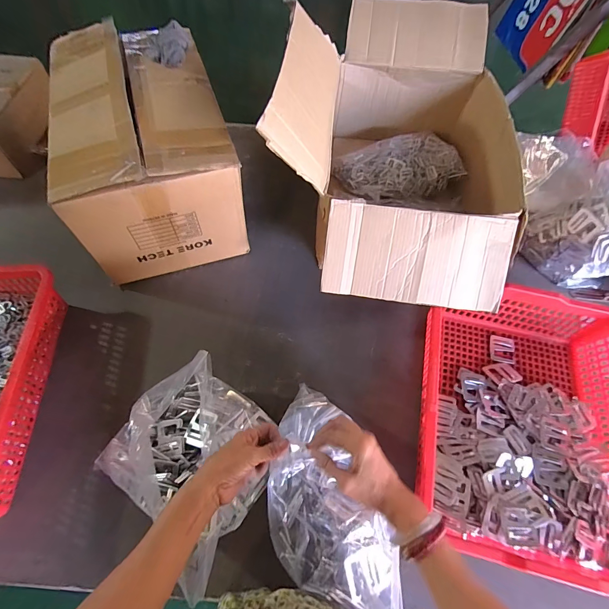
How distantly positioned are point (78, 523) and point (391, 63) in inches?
48.79

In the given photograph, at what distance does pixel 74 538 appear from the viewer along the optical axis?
561mm

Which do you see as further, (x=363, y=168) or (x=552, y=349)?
(x=363, y=168)

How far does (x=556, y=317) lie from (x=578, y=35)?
141.1 centimetres

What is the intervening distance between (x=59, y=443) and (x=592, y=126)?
1.89m

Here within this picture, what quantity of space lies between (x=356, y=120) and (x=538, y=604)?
3.908 feet

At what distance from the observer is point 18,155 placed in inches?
38.19

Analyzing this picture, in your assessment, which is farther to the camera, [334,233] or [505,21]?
[505,21]

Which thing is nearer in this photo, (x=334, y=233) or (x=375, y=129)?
(x=334, y=233)

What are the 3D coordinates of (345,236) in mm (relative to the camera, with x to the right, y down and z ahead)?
(81, -135, 654)

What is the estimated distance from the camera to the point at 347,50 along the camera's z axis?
889 millimetres

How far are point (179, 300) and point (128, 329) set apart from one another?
0.13 metres

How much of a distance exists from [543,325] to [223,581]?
804 mm

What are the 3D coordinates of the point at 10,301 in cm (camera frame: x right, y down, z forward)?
(-64.1, -0.6, 69.8)

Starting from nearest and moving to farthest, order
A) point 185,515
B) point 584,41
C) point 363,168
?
point 185,515 → point 363,168 → point 584,41

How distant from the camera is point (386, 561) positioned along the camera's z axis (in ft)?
1.58

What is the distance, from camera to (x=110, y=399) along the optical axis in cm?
66.9

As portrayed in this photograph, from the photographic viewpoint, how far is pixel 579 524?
0.56 m

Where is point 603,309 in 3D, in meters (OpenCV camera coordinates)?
(0.593, 0.010, 0.676)

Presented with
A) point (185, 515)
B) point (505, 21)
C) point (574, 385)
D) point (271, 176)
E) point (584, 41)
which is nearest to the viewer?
point (185, 515)

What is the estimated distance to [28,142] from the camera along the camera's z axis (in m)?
1.00

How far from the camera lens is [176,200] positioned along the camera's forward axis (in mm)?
639

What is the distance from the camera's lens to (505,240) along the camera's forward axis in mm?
639
